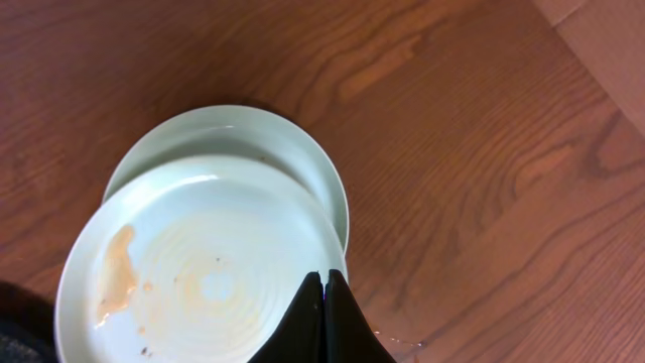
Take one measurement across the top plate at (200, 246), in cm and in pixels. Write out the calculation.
Physical size ≈ 18.9 cm
Opposite edges: (68, 259), (343, 259)
Apparent size = 343 - 68 = 275 px
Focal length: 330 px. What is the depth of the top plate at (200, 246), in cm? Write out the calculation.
Depth = focal length · physical size / apparent size = 330 · 18.9 / 275 = 22.7 cm
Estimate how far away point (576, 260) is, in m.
0.324
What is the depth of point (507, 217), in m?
0.321
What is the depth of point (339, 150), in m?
0.305
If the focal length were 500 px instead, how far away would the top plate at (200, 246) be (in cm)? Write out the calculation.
Depth = focal length · physical size / apparent size = 500 · 18.9 / 275 = 34.4 cm
